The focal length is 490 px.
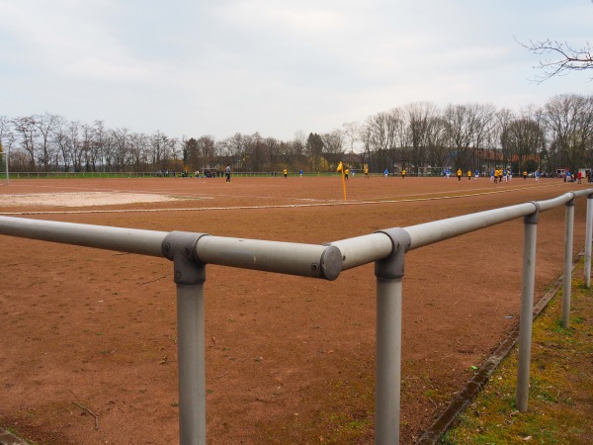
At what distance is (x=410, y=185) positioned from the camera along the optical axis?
43.4 m

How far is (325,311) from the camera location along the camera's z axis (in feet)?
17.4

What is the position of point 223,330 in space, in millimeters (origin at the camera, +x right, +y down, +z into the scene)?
(-683, 1017, 4629)

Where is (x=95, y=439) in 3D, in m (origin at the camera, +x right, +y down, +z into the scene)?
(-1.14, 1.23, 2.80)

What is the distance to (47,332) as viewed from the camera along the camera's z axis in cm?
459

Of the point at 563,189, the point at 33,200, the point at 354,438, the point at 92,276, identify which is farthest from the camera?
the point at 563,189

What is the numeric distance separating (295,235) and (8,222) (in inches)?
329

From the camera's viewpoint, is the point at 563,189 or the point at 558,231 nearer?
the point at 558,231

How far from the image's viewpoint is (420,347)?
4215 millimetres

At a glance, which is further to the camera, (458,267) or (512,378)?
(458,267)

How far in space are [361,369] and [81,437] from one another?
197cm

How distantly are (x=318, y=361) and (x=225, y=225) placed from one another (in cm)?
818

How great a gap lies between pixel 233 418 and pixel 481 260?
6277 millimetres

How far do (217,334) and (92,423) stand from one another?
1.63 m

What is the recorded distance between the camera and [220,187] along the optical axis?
3694cm

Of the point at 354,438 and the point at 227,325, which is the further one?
the point at 227,325

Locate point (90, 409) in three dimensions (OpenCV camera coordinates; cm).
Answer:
(-132, 120, 316)

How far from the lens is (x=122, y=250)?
1571 mm

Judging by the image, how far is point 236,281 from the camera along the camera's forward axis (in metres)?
6.59

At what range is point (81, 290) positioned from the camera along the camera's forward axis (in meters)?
6.07

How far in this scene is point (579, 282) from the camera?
254 inches

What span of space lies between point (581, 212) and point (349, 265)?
17.6 m

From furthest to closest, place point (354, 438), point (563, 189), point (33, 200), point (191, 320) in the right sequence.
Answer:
point (563, 189) > point (33, 200) > point (354, 438) > point (191, 320)
